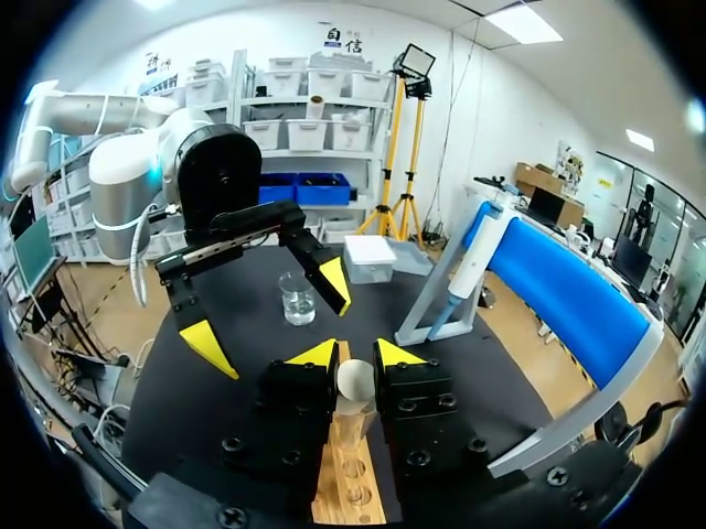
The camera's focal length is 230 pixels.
Judging by depth only, is the surface at <471, 133> nearer to the viewer than the surface at <235, 151>? Format: JSON
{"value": false}

Give me the depth of the surface at <441, 147>. Report lengths in m. Format: JSON
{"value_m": 2.23}

Distance from the surface at <328, 175> to the surface at <353, 84> (m)? Format: JSON
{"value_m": 0.94}

Give the depth of the surface at <525, 256> relative to the camera. Report lengths in m. Format: JSON
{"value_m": 0.20}

Please tell me whether the surface at <328, 175> or the surface at <353, 84> is farther from the camera. Format: JSON
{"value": "surface at <328, 175>"}

depth of the surface at <214, 382>
Report lengths in m. Format: JSON
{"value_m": 0.28}

